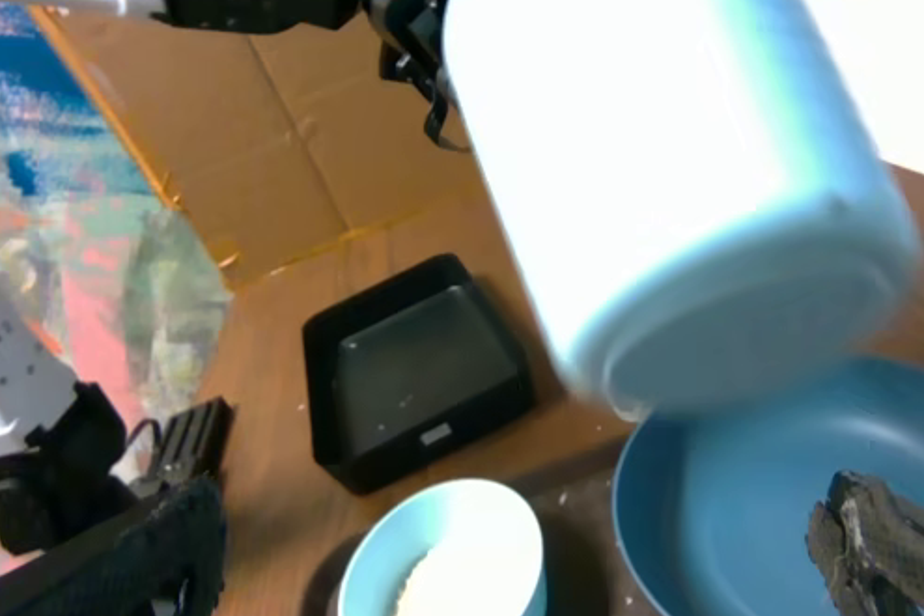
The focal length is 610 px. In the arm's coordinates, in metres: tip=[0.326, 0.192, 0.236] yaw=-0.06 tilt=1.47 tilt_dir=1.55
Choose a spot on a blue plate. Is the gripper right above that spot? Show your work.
Blue plate: at (727, 473)
Going straight down, the gripper lands: below the image
Gap right in the image: about 0.057 m
Gap up in the image: about 0.206 m
Image right, in the arm's axes = (cos(yaw), sin(yaw)) = (cos(-0.06), sin(-0.06)) = (0.998, -0.060)
Image up, in the arm's axes = (-sin(yaw), cos(yaw)) = (0.060, 0.998)
Move = gap right * image right + gap up * image up = 0.057 * (0.998, -0.060) + 0.206 * (0.060, 0.998) = (0.069, 0.202) m
Goal = tip + move = (0.326, 0.192) + (0.069, 0.202) = (0.395, 0.394) m
Distance to move = sqrt(0.069^2 + 0.202^2) = 0.213 m
Lined up (within 0.02 m)? 0.213 >= 0.02, so no
